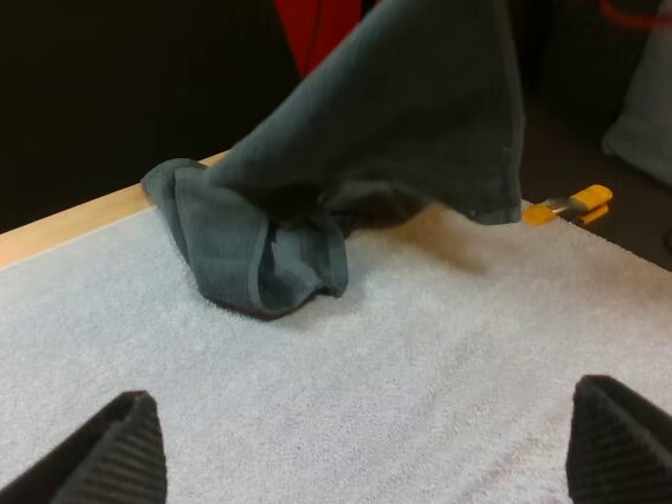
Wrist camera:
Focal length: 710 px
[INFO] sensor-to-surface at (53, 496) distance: 7.3 centimetres.
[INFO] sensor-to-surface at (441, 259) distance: 69.2 centimetres.
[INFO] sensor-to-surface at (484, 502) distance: 47.9 centimetres.
